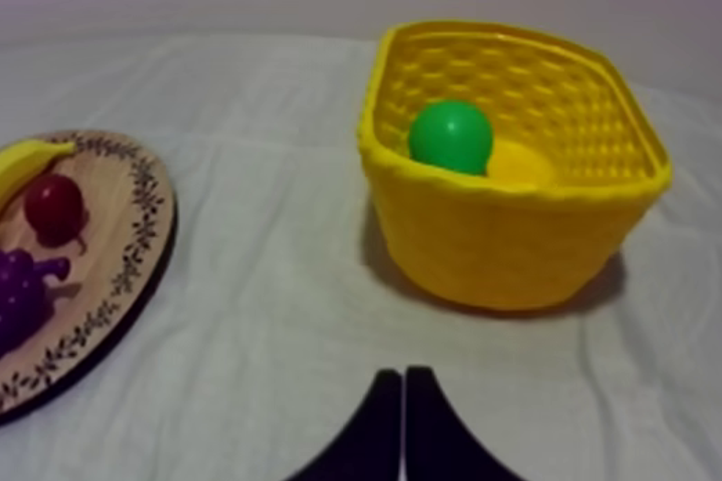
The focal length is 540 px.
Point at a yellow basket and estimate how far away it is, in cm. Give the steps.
Position in the image: (498, 249)
Edge pixels: (358, 136), (654, 202)
Apparent span = √((654 - 358)² + (202 - 136)²) = 303 px
Physical span ≈ 16.4 cm
Distance from the camera = focal length · physical span / apparent span = 540 · 16.4 / 303 = 29.2 cm
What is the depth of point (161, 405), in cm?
26.3
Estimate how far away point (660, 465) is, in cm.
27.1
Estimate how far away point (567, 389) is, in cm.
30.3
